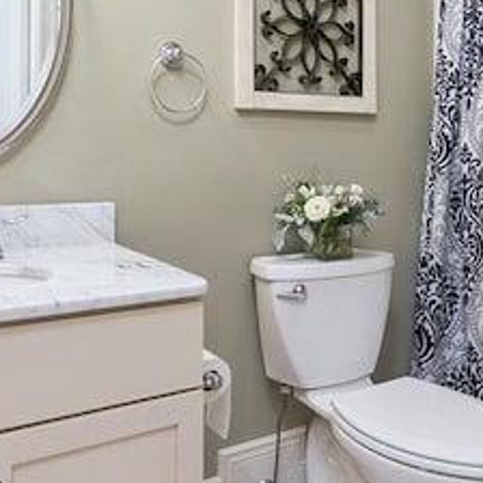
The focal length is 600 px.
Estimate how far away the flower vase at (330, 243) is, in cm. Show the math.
Opposite edges: (310, 244), (353, 244)
True size ≈ 12.5 cm
Size in pixels = 353 - 310 = 43 px
Depth = focal length * true size / size in pixels = 600 * 12.5 / 43 = 174.4 cm
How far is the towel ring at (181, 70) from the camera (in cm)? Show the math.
Opposite edges: (177, 41), (177, 123)
True size ≈ 22.0 cm
Size in pixels = 123 - 41 = 82 px
Depth = focal length * true size / size in pixels = 600 * 22.0 / 82 = 161.0 cm
